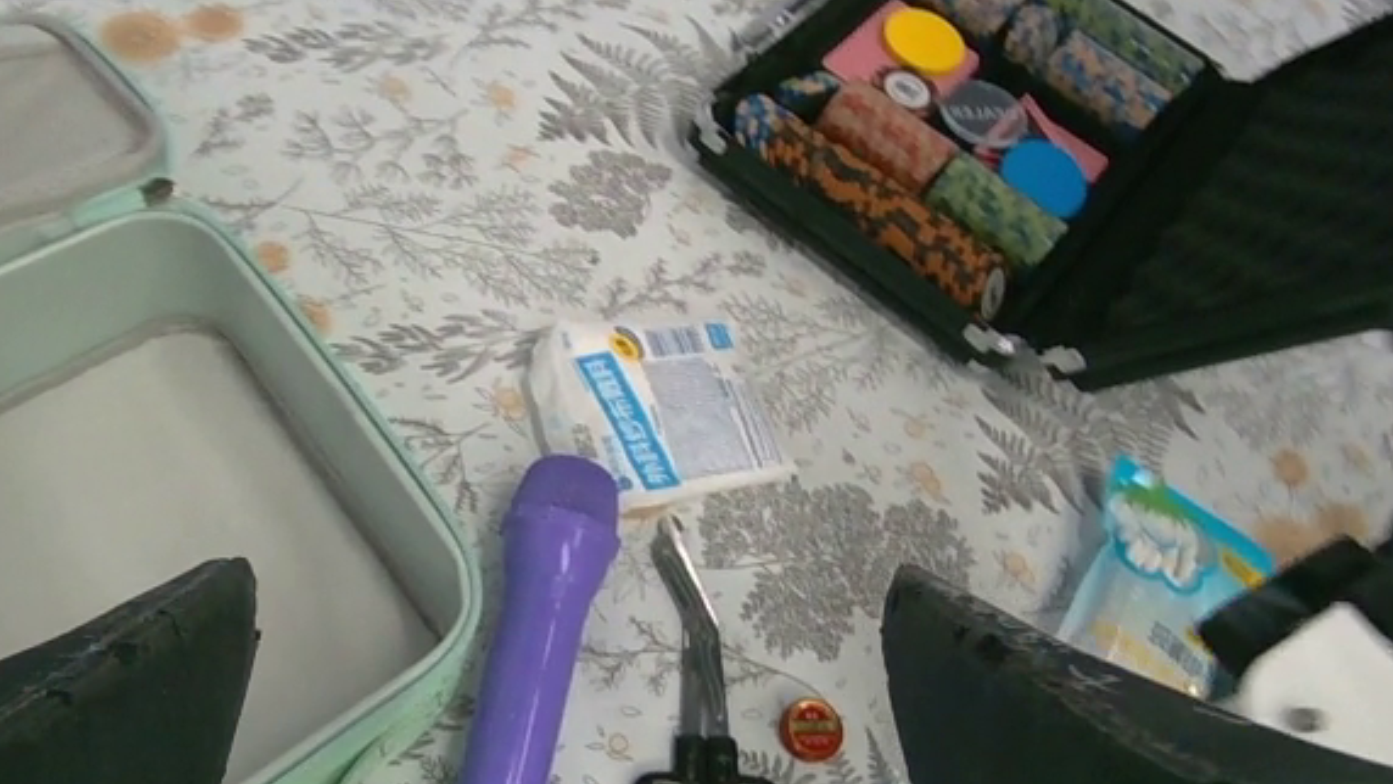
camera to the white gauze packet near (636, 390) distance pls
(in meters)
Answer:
0.478 m
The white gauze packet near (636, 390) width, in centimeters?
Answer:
10.2 cm
